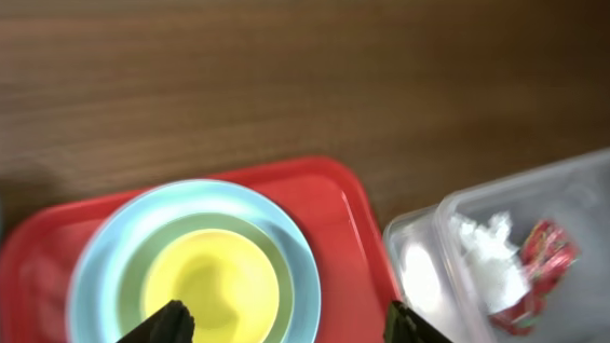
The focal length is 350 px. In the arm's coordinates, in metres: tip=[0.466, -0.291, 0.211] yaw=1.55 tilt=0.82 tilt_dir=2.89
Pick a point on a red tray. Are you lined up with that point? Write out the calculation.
Red tray: at (311, 184)
Going straight down, the gripper lands at: (228, 317)
Offset right in the image ≈ 0.072 m
Offset up in the image ≈ 0.120 m
Image right, in the arm's axes = (cos(yaw), sin(yaw)) = (cos(1.55), sin(1.55)) = (0.021, 1.000)
Image up, in the arm's axes = (-sin(yaw), cos(yaw)) = (-1.000, 0.021)
Move = offset right · image right + offset up · image up = 0.072 · (0.021, 1.000) + 0.120 · (-1.000, 0.021) = (-0.118, 0.075) m
Target = tip + move = (0.466, -0.291) + (-0.118, 0.075) = (0.348, -0.216) m
Distance to move = √((-0.118)² + 0.075²) = 0.140 m
Lined up (within 0.02 m)? 0.140 ≥ 0.02, so no
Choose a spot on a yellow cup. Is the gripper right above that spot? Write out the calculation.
Yellow cup: at (209, 273)
Going straight down, the gripper lands at: (228, 317)
Offset right in the image ≈ -0.017 m
Offset up in the image ≈ 0.033 m
Image right, in the arm's axes = (cos(yaw), sin(yaw)) = (cos(1.55), sin(1.55)) = (0.021, 1.000)
Image up, in the arm's axes = (-sin(yaw), cos(yaw)) = (-1.000, 0.021)
Move = offset right · image right + offset up · image up = -0.017 · (0.021, 1.000) + 0.033 · (-1.000, 0.021) = (-0.033, -0.016) m
Target = tip + move = (0.466, -0.291) + (-0.033, -0.016) = (0.433, -0.307) m
Distance to move = √((-0.033)² + (-0.016)²) = 0.037 m
Lined up (within 0.02 m)? 0.037 ≥ 0.02, so no
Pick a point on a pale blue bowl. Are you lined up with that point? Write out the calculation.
Pale blue bowl: at (184, 199)
Going straight down, the gripper lands at: (228, 317)
Offset right in the image ≈ -0.042 m
Offset up in the image ≈ 0.090 m
Image right, in the arm's axes = (cos(yaw), sin(yaw)) = (cos(1.55), sin(1.55)) = (0.021, 1.000)
Image up, in the arm's axes = (-sin(yaw), cos(yaw)) = (-1.000, 0.021)
Move = offset right · image right + offset up · image up = -0.042 · (0.021, 1.000) + 0.090 · (-1.000, 0.021) = (-0.091, -0.040) m
Target = tip + move = (0.466, -0.291) + (-0.091, -0.040) = (0.375, -0.331) m
Distance to move = √((-0.091)² + (-0.040)²) = 0.099 m
Lined up (within 0.02 m)? 0.099 ≥ 0.02, so no
